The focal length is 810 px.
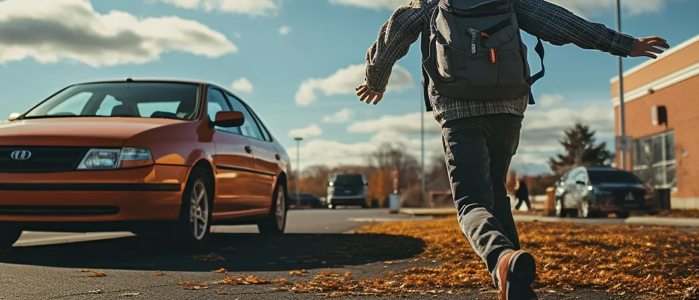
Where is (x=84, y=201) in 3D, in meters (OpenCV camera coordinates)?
(-1.99, 0.39, 6.00)

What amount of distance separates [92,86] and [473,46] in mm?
5334

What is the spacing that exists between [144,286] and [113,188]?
158 centimetres

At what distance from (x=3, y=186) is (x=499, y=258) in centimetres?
425

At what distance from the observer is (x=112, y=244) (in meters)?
7.76

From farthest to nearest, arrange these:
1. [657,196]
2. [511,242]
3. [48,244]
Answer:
[657,196] → [48,244] → [511,242]

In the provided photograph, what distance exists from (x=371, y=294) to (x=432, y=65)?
150 cm

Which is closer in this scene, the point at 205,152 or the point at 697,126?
the point at 205,152

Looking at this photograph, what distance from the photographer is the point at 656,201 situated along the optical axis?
24.3 meters

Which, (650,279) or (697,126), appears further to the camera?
(697,126)

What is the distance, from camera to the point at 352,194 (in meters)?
45.0

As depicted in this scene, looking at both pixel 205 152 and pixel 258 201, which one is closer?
pixel 205 152

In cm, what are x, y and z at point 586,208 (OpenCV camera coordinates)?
(611, 150, 2155)

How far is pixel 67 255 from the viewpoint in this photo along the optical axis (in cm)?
656

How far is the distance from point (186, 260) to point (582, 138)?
61.2 meters

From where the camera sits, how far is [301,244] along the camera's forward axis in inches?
318

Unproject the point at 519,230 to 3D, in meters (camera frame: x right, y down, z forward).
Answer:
(2.06, 0.98, 10.09)

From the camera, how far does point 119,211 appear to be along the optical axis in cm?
609

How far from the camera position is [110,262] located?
5935 millimetres

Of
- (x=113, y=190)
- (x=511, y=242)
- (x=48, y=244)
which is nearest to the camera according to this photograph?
(x=511, y=242)

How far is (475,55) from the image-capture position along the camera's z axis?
346 cm

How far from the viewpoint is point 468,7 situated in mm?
3524

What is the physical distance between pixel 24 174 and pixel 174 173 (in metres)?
1.14
